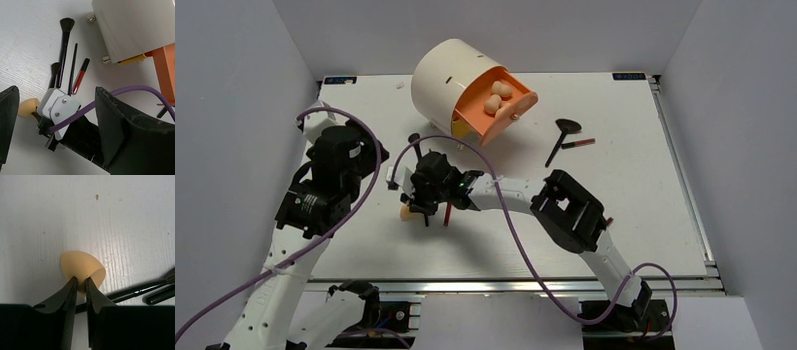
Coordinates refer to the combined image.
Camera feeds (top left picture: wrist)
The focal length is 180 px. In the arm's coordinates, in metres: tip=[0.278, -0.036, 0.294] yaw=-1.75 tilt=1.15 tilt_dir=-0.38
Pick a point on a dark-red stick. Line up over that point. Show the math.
Dark-red stick: pixel (80, 76)
Spot straight below the gripper: (9, 102)
Offset right in the picture ≈ 0.175 m
Offset up in the picture ≈ 0.071 m
Picture right, in the arm's axes = (cos(yaw), sin(yaw)) = (cos(-1.75), sin(-1.75)) = (-0.178, -0.984)
Picture up, in the arm's axes = (-sin(yaw), cos(yaw)) = (0.984, -0.178)
Move = offset right × picture right + offset up × picture up = 0.175 × (-0.178, -0.984) + 0.071 × (0.984, -0.178) = (0.039, -0.185) m
New position = tip + move = (0.278, -0.036) + (0.039, -0.185) = (0.317, -0.221) m
Length of the move = √(0.039² + (-0.185)²) = 0.189 m
Lined up before the move (within 0.02 m)? 0.189 ≥ 0.02, so no
